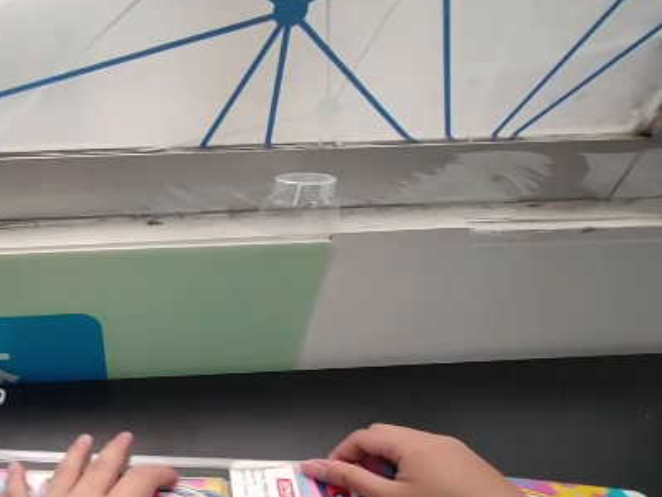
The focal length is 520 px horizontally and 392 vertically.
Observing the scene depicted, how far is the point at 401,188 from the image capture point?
0.519 meters

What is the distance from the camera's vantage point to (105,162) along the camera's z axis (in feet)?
1.363

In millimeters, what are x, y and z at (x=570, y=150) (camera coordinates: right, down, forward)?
(180, -98, 561)

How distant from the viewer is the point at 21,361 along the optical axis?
40.8 cm

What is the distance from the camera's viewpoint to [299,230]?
1.438ft

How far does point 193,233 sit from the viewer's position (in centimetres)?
42.2

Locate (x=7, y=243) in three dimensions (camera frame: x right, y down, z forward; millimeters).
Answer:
(-248, -15, 374)

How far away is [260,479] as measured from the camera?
0.314 meters

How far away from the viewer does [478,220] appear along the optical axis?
504mm

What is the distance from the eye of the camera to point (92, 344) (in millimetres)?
425

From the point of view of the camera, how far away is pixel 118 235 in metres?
0.406
